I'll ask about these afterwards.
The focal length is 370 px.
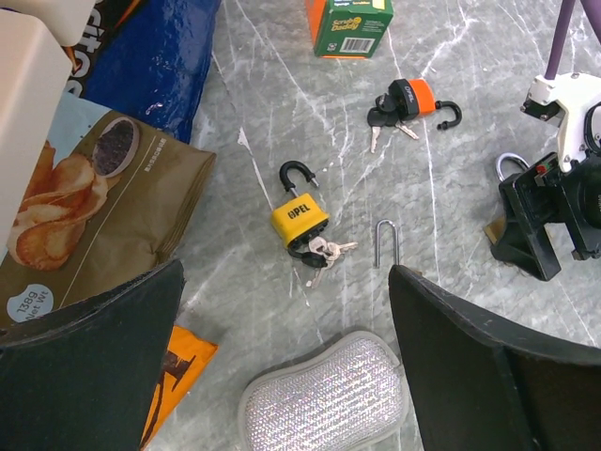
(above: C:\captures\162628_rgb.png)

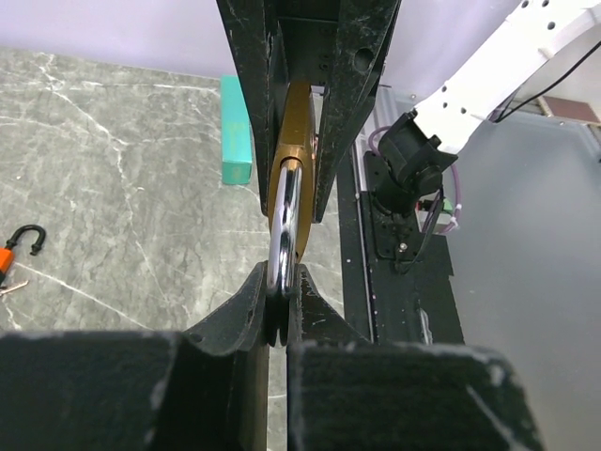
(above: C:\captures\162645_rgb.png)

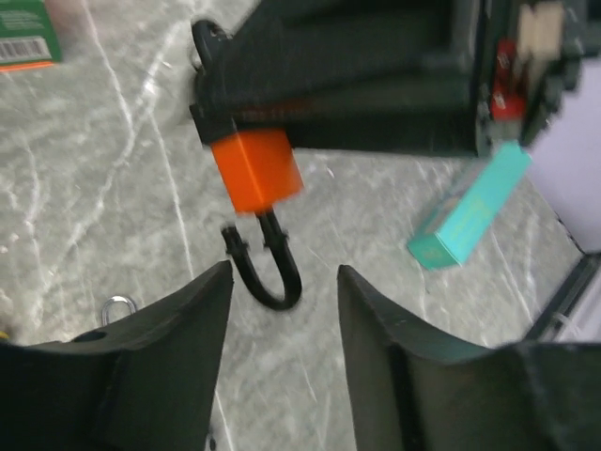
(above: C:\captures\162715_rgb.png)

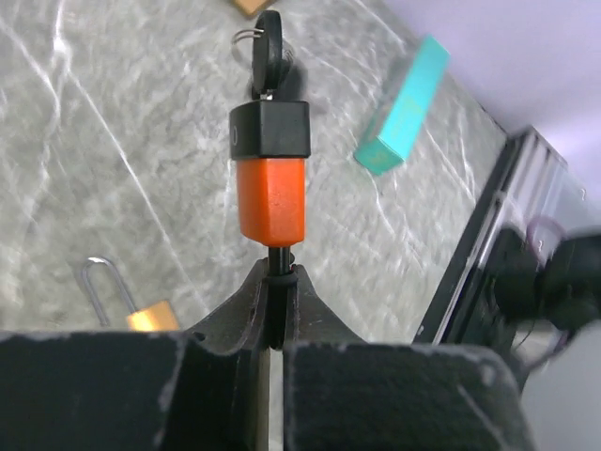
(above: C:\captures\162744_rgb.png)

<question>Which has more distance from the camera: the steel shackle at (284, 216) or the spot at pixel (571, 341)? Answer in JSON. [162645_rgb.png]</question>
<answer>{"estimate": "spot at pixel (571, 341)"}</answer>
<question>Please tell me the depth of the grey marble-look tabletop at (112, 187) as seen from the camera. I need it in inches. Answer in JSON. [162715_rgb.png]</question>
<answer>{"estimate_in": 11.8}</answer>
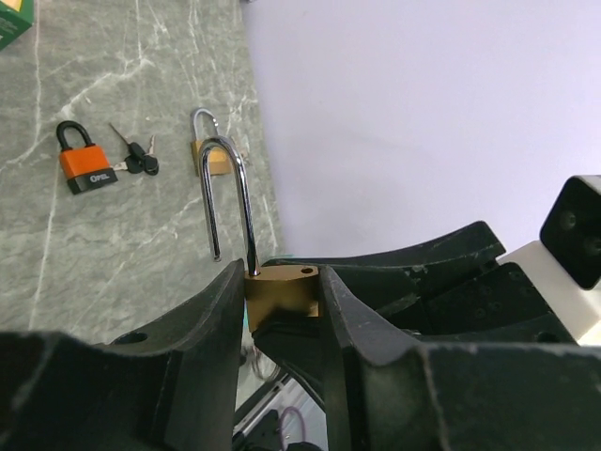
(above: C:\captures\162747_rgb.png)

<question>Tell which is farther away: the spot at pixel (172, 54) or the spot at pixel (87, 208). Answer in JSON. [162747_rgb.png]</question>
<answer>{"estimate": "spot at pixel (172, 54)"}</answer>
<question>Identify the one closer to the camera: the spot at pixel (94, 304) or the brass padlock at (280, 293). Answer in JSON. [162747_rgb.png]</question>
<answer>{"estimate": "brass padlock at (280, 293)"}</answer>
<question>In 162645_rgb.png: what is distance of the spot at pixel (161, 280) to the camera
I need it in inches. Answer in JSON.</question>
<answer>{"estimate_in": 17.2}</answer>
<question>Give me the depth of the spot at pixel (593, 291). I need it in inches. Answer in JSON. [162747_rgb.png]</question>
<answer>{"estimate_in": 6.3}</answer>
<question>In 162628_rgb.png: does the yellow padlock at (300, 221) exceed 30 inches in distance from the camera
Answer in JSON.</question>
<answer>{"estimate": false}</answer>
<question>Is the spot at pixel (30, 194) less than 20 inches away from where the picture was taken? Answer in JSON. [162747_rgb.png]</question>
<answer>{"estimate": true}</answer>
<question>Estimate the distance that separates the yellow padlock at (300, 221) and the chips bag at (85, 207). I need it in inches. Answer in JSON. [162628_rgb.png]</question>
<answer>{"estimate_in": 6.9}</answer>
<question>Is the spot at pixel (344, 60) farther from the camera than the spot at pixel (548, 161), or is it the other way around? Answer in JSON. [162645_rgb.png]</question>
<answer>{"estimate": "spot at pixel (548, 161)"}</answer>
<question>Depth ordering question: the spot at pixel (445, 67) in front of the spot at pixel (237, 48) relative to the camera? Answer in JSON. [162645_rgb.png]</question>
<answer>{"estimate": false}</answer>
